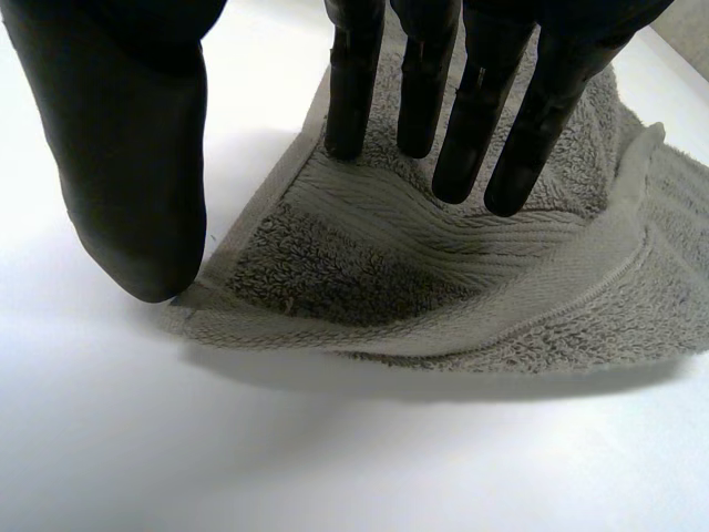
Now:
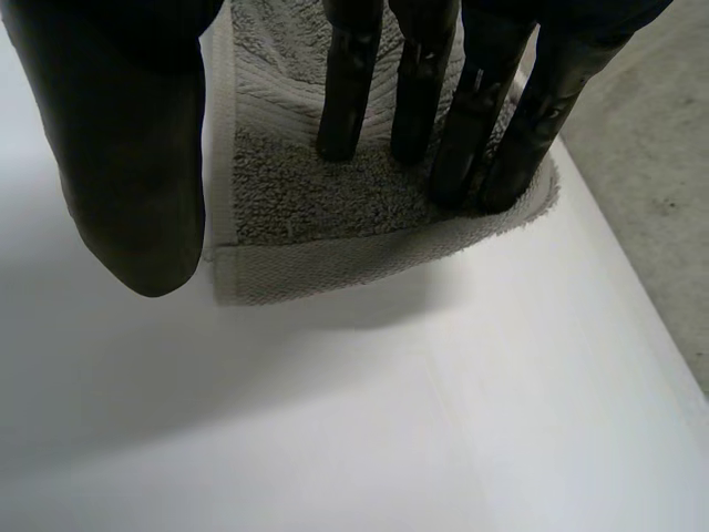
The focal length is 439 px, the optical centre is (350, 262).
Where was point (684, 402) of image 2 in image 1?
out of view
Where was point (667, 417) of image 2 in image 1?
out of view
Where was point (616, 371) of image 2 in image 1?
out of view
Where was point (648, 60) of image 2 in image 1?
out of view
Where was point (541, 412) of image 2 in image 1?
out of view
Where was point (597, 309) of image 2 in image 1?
out of view
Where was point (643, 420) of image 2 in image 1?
out of view
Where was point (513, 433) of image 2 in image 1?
out of view
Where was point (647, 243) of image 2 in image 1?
out of view
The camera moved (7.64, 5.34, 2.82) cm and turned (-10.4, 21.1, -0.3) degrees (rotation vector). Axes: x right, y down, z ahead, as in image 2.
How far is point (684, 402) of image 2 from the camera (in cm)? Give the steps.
In image 1: out of view, so can't triangulate
Depth by eye ≈ 48.8 cm
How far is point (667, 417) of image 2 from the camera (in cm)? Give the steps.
In image 1: out of view, so can't triangulate
Depth by eye ≈ 44.1 cm
